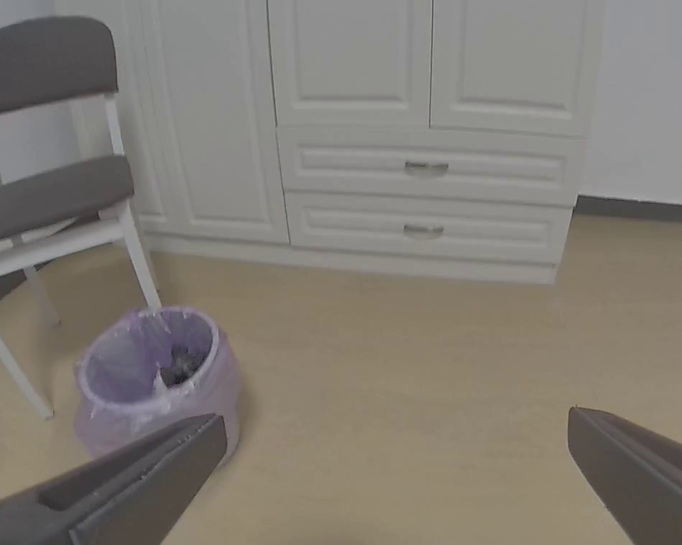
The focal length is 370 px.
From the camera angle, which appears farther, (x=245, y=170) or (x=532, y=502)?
(x=245, y=170)

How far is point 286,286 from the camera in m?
1.109

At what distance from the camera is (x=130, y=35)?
891 mm

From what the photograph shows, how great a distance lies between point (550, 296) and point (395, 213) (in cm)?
50.3

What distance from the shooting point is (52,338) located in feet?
3.091

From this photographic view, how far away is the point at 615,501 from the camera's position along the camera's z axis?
0.211 ft

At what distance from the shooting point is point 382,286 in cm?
107.1

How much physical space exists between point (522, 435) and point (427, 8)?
2.995 feet

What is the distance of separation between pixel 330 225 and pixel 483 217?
42.8cm

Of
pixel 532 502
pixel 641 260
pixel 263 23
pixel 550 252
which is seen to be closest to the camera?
pixel 532 502

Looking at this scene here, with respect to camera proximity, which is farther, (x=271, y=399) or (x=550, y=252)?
(x=550, y=252)

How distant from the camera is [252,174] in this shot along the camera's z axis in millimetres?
1043

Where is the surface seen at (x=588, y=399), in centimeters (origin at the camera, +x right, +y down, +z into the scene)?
(50.5, 27.8, 66.5)

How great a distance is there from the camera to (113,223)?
2.097 feet

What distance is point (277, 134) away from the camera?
3.128 ft

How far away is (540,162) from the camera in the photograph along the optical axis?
31.82 inches

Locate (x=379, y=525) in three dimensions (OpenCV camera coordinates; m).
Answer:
(0.051, 0.401, 0.533)

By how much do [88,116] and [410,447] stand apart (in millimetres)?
1337

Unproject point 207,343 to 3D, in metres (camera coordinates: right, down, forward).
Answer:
(-0.220, 0.117, 0.606)

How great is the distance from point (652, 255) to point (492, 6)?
1050 mm

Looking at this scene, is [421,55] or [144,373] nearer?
[144,373]

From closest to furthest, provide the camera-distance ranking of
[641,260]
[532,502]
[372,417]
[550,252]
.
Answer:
[532,502], [372,417], [550,252], [641,260]

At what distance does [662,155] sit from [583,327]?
949 mm
